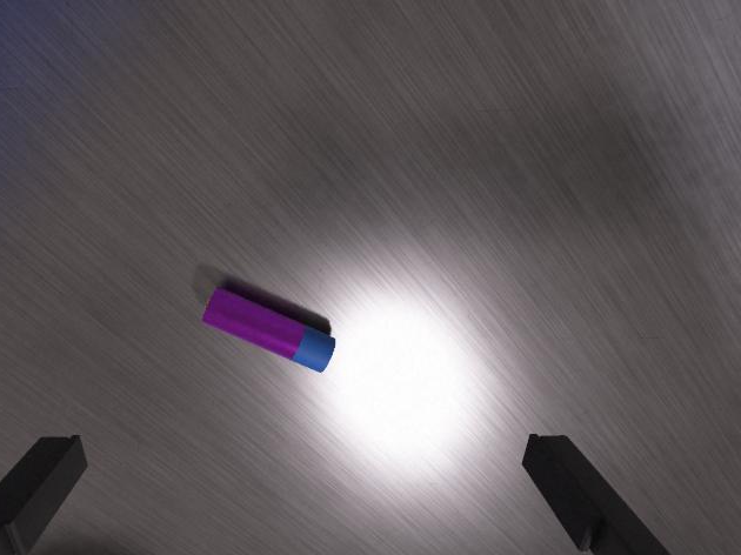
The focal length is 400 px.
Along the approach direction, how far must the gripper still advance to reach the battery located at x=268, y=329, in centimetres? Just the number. 11
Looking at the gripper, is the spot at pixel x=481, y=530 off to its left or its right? right
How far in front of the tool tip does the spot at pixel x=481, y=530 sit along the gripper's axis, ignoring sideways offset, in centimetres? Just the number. 12
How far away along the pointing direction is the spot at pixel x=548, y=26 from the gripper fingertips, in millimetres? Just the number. 132
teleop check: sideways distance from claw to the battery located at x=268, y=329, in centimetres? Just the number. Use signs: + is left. 2
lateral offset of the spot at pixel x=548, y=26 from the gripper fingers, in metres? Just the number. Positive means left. -0.11
